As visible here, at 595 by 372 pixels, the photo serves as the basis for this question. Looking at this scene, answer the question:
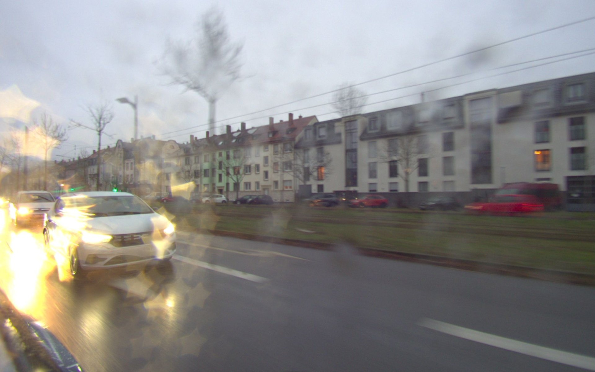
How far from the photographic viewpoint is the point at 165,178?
77.5m

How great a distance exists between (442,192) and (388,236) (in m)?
32.2

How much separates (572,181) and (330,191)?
27.1m

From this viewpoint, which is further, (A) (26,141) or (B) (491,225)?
(A) (26,141)

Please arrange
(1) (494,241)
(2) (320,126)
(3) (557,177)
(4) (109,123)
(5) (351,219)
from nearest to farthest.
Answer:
(1) (494,241) < (5) (351,219) < (4) (109,123) < (3) (557,177) < (2) (320,126)

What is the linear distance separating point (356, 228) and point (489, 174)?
3091cm

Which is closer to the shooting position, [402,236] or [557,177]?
[402,236]

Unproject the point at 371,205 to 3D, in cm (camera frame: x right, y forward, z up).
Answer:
(803, 3182, -210)

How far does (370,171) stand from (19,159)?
44443mm

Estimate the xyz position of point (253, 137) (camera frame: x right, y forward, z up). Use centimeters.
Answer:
(-756, 5897, 885)

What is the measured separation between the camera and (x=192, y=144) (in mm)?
77110

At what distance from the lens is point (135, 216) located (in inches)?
269

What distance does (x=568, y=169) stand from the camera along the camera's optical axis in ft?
97.4

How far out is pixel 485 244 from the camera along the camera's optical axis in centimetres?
703

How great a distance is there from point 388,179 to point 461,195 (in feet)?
29.2

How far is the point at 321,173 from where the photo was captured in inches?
1893

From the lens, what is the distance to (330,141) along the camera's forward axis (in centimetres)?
4670

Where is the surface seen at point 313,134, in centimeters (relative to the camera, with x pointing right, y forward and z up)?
(330, 4953, 780)

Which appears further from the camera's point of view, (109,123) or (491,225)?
(109,123)

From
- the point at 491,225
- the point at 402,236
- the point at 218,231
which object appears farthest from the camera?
the point at 491,225

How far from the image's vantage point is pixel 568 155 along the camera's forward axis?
2971 cm

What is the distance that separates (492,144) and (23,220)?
3981 centimetres

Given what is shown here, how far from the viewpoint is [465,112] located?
35.4 metres
